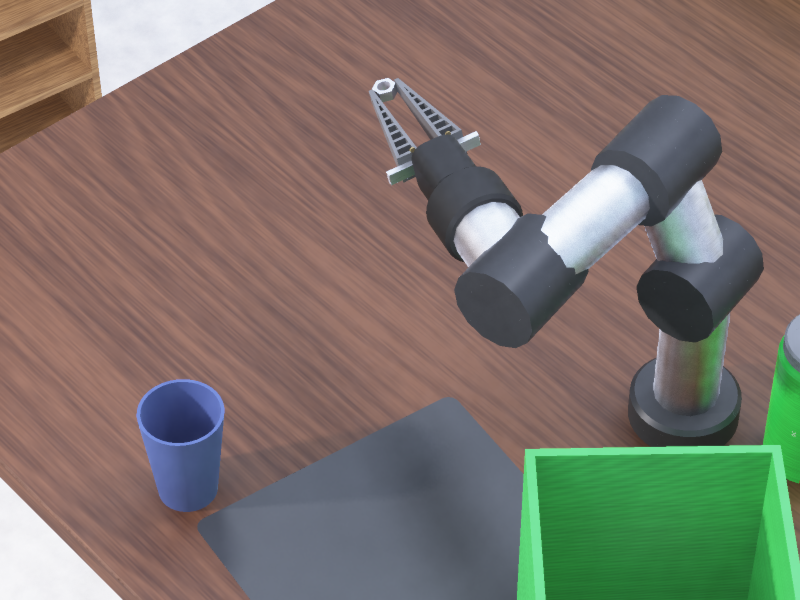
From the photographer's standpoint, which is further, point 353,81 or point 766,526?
point 353,81

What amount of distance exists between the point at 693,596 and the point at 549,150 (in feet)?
1.920

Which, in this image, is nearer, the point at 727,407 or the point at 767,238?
the point at 727,407

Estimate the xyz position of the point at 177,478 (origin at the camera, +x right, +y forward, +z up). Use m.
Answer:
(-0.191, 2.141, -0.153)

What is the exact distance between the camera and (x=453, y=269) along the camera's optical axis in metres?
2.385

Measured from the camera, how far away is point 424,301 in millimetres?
2356

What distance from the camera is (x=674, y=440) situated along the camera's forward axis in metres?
2.207

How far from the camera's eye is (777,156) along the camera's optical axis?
2.491 m

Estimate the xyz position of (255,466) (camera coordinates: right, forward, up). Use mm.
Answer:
(-129, 2218, -148)

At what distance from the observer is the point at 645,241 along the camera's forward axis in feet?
7.907

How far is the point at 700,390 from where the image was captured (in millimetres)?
2189

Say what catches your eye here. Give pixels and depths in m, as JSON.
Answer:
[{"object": "cup", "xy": [183, 441], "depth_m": 2.195}]

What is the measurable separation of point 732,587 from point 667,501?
0.132 m

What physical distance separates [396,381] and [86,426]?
0.285 metres

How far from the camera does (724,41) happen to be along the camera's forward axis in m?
2.611

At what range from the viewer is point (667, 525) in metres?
2.008

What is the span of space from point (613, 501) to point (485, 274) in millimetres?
208
